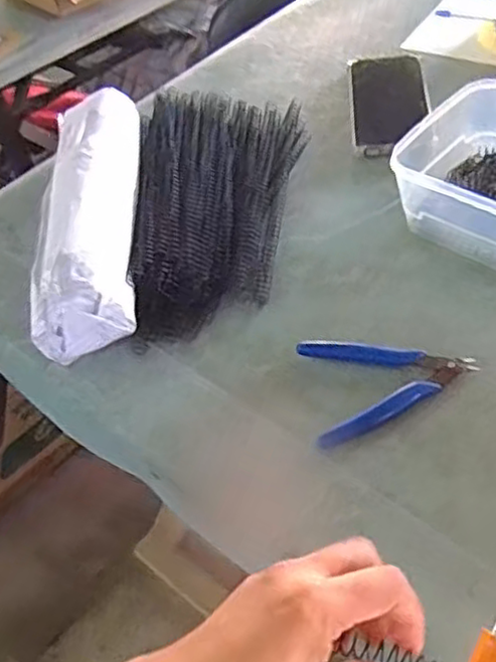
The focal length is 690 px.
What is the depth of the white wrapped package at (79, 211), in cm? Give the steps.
Opposite edges: (87, 96), (81, 357)
True size across the view ≈ 22.6 cm
Size in pixels = √((87 - 81)² + (357 - 96)²) = 261 px
Distance = focal length × true size / size in pixels = 690 × 22.6 / 261 = 59.7 cm
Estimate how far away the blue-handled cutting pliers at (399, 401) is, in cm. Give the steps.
Opposite edges: (296, 346), (478, 369)
True size across the view ≈ 12.9 cm
Size in pixels = √((478 - 296)² + (369 - 346)²) = 183 px
Distance = focal length × true size / size in pixels = 690 × 12.9 / 183 = 48.6 cm
